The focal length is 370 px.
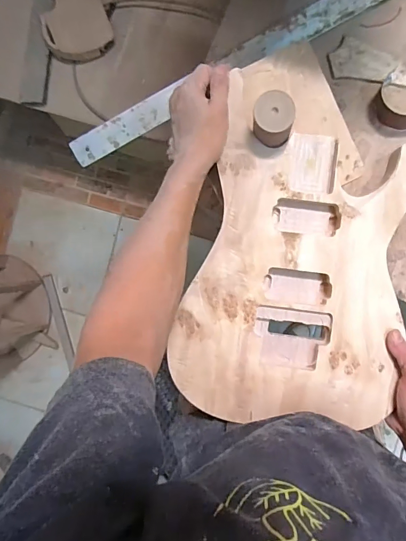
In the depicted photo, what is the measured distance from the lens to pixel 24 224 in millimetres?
1433

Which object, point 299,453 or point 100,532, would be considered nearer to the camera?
point 100,532

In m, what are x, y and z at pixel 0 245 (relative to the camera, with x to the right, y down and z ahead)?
(-0.772, -0.094, 1.503)

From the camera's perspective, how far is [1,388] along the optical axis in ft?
4.758

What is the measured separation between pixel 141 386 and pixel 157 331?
0.076 m

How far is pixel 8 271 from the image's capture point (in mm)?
1418

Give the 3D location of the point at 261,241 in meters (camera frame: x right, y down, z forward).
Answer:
(0.075, -0.035, 0.458)

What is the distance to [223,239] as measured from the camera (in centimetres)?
46.7

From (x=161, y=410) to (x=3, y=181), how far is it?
1.277 metres

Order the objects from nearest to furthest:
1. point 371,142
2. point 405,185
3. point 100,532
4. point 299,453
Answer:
point 100,532 → point 299,453 → point 405,185 → point 371,142

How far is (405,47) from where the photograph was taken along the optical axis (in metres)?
0.579

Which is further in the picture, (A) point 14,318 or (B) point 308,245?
(A) point 14,318

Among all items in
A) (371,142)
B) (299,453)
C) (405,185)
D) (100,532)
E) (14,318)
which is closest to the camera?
(100,532)

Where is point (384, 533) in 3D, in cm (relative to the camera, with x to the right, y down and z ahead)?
(11.8, 17.1, 22.8)

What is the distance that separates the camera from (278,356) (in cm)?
47.0

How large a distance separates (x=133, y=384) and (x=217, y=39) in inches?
23.40

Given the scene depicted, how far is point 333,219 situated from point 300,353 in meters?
0.178

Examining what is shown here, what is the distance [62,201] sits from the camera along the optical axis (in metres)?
1.440

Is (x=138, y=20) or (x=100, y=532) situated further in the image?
(x=138, y=20)

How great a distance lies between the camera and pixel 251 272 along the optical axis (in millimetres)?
460

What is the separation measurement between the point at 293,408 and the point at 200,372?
0.413 ft

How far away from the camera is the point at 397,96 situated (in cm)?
58.7
